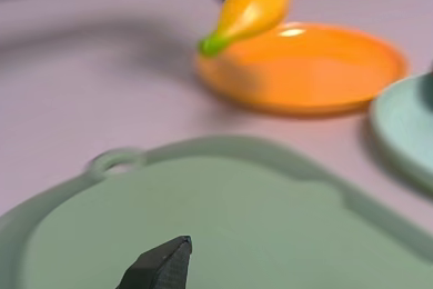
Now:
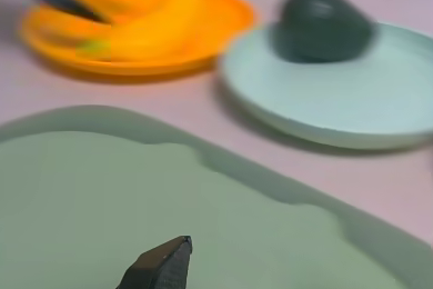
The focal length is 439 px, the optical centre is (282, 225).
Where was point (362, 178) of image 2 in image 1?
out of view
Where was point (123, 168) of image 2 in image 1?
[271, 198]
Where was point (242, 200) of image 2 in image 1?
[379, 248]
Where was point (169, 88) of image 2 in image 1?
[318, 127]
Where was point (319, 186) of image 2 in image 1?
out of view
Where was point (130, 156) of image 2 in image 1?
[278, 187]
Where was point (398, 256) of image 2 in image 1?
out of view
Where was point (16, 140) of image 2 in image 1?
[182, 159]
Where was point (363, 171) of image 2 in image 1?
out of view
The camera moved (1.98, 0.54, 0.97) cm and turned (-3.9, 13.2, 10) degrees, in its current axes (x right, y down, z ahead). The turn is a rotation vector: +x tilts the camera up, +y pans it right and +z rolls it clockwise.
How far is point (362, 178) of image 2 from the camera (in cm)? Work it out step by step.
Match in image 1: out of view, so can't triangulate
Depth by eye ≈ 26.7 cm
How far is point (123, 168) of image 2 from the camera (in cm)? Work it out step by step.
Match in image 1: (271, 198)
Lens distortion: small
Without the rotation = (271, 198) rotated by (3.9, -13.2, -10) degrees = (160, 178)
Shift in x = 160 - 123 = 37 px
Pixels from centre = 160 - 282 = -122 px
Depth = (focal length · move right - pixels from centre · move ahead) / shift = (439 · 1.98 - (-122) · 0.97) / 37 = (869.22 - (-118.34)) / 37 = 987.56 / 37 = 26.7 cm
